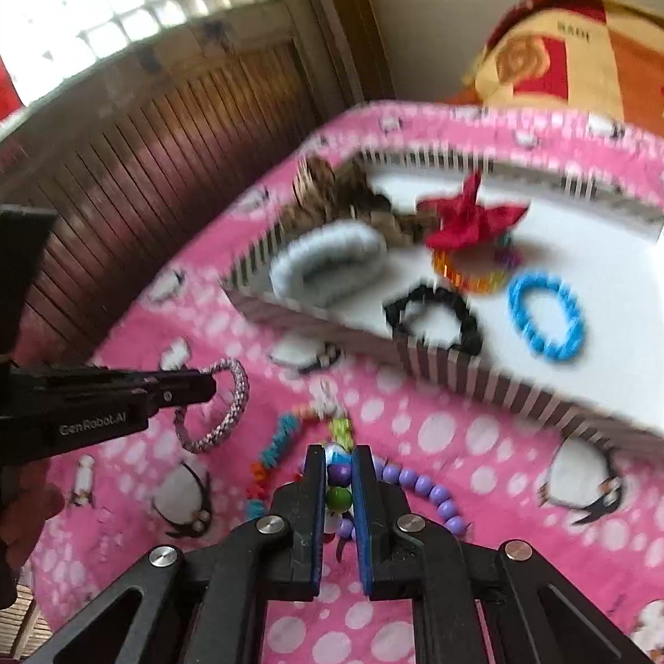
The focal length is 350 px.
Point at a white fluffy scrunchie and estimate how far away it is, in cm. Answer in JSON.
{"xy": [328, 262], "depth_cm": 23.3}
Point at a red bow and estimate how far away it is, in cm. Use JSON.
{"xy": [468, 224], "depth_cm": 21.7}
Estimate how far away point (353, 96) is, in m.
0.594
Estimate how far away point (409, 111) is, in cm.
40.0
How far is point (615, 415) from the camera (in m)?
0.117
